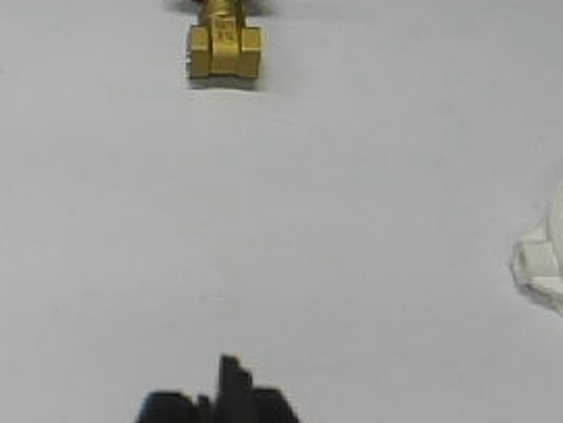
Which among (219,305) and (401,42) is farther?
(401,42)

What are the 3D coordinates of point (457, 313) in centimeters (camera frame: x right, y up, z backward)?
(6.9, -4.0, -41.0)

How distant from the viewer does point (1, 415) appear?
1.158 feet

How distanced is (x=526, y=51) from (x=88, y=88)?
0.224 metres

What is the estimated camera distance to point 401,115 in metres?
0.490

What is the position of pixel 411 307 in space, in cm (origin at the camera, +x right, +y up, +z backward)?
(5.1, -3.8, -41.0)

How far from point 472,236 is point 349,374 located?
9.4 cm

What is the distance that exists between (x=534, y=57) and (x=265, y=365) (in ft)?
0.792

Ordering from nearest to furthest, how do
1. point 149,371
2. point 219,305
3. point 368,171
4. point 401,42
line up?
point 149,371 < point 219,305 < point 368,171 < point 401,42

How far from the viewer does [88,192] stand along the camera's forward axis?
432 mm

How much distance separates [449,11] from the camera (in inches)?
21.70

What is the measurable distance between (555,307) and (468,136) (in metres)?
0.102

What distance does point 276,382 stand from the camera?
1.241 feet

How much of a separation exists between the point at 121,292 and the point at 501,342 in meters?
0.149

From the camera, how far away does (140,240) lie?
417 mm

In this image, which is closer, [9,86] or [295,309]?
[295,309]

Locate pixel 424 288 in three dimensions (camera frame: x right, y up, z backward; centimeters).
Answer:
(5.7, -3.1, -41.8)

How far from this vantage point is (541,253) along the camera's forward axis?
1.378ft

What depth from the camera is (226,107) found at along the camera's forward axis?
0.480m

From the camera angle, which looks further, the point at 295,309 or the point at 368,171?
the point at 368,171

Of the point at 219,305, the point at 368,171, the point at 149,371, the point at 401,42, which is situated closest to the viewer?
the point at 149,371

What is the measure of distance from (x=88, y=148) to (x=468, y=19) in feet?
0.720

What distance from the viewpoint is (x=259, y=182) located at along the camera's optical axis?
0.449 metres
